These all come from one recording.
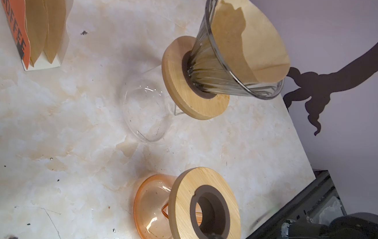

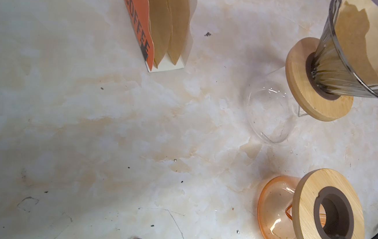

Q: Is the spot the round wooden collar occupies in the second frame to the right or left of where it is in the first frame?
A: Right
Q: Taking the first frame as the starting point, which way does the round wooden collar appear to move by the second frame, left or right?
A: Right
